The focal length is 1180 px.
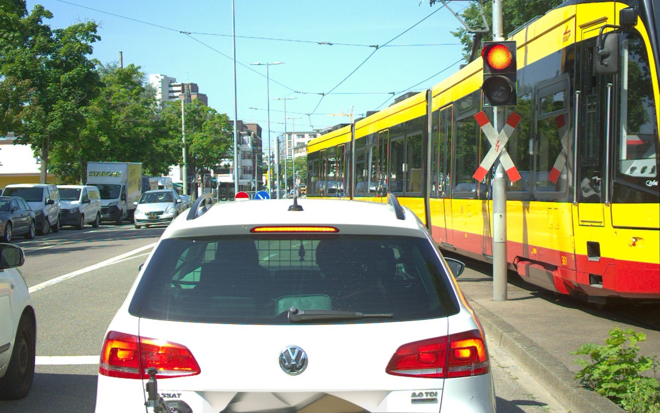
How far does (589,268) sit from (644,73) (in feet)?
6.56

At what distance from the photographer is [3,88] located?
45924mm

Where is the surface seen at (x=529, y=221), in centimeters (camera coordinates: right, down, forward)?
(244, 23, 1424)

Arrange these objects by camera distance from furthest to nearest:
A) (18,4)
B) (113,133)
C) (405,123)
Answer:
(113,133) → (18,4) → (405,123)

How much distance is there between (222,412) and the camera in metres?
4.22

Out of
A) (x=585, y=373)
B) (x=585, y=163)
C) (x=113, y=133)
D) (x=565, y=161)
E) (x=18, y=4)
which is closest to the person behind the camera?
(x=585, y=373)

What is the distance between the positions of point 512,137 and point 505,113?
288 millimetres

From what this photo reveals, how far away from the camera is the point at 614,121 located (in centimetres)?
1125

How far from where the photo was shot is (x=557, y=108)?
12.9 meters

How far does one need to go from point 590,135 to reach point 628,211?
148 centimetres

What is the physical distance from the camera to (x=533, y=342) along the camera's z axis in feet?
33.4

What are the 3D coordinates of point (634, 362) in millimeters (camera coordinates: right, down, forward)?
(2016, 1047, 7737)

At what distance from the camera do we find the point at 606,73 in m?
13.1

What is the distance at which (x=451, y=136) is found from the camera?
20.8 m

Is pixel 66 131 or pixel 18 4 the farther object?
pixel 66 131

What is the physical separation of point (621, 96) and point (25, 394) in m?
6.25

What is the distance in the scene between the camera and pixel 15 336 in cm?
795

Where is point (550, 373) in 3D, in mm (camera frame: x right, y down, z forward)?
(1681, 1282, 8889)

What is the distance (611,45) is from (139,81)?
63.2m

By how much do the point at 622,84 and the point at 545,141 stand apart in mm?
2456

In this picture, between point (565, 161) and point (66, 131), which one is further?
point (66, 131)

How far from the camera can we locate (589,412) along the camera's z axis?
7.54m
